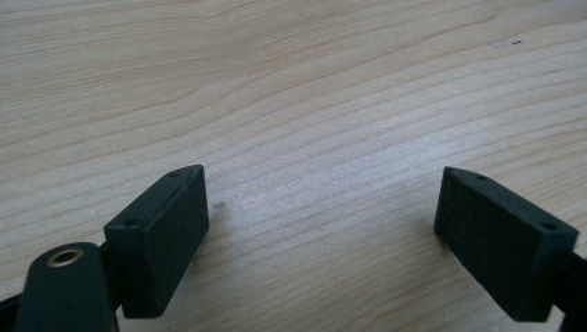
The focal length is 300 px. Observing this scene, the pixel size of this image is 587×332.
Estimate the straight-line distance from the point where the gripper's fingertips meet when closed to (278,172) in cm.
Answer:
1.6

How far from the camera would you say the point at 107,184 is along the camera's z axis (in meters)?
0.113

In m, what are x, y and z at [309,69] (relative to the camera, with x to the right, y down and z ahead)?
(0.008, -0.047, 0.145)

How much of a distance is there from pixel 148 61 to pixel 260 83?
0.058 meters

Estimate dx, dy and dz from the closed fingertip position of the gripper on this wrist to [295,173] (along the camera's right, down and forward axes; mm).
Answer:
(-9, -5, 2)

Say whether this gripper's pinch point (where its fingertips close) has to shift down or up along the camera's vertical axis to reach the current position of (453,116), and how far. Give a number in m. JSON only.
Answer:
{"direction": "up", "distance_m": 0.029}

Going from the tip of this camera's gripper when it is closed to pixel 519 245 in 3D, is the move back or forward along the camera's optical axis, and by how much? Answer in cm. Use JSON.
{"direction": "back", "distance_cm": 3.5}

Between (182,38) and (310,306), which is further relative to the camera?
(182,38)

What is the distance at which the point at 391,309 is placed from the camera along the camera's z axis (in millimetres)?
92

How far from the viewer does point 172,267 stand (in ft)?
0.274

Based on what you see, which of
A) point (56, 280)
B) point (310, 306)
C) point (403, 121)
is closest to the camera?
point (56, 280)

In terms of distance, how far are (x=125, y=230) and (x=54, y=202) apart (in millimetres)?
61

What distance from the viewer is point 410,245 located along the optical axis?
102mm

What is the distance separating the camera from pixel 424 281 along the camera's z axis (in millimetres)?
96

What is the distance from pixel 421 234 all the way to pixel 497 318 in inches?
1.26

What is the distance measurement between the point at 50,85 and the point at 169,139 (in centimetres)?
6.7

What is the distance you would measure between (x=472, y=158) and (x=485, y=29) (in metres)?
0.086

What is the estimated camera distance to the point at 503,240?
0.083 m

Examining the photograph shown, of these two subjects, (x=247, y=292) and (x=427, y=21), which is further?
(x=427, y=21)

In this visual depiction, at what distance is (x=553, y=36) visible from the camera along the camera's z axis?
0.515 feet

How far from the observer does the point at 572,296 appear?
0.068 m

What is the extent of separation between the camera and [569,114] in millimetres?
130

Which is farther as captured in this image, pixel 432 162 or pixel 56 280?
pixel 432 162

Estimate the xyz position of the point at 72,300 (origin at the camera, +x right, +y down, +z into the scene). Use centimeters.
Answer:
(-4.0, 2.5, 5.4)

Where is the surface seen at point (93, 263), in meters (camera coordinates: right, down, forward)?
(-0.043, 0.021, 0.063)

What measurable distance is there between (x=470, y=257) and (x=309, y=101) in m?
0.086

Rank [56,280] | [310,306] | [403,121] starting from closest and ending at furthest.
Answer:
[56,280] < [310,306] < [403,121]
